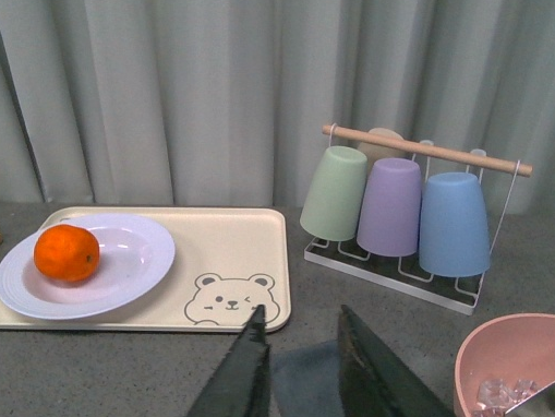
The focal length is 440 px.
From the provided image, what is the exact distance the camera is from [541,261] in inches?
25.45

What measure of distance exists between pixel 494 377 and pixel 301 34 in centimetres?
50.2

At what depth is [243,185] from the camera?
0.73 m

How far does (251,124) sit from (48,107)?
31.7 cm

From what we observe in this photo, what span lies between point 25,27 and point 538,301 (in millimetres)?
784

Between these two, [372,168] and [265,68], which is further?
[265,68]

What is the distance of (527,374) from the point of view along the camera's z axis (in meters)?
0.41

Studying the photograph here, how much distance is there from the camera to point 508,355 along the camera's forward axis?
0.41 metres

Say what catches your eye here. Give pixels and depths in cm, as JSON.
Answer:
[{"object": "grey cloth", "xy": [305, 398], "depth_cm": 41.6}, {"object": "orange", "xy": [67, 253], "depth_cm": 52.8}, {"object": "cup rack", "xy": [429, 150], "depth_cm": 54.9}, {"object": "plate", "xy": [127, 267], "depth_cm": 59.6}]

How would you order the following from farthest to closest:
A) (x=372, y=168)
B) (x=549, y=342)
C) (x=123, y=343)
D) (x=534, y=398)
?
(x=372, y=168) → (x=123, y=343) → (x=549, y=342) → (x=534, y=398)

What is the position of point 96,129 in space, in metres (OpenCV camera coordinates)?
(-0.300, -0.131, 0.706)

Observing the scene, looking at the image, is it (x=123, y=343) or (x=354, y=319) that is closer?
(x=354, y=319)

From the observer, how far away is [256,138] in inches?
27.52

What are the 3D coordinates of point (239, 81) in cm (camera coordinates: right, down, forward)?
(-5.7, -18.8, 64.5)

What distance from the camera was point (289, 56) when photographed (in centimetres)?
65.9

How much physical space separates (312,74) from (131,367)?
474mm

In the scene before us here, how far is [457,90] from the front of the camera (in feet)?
2.24

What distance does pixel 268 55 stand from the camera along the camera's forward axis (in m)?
0.65
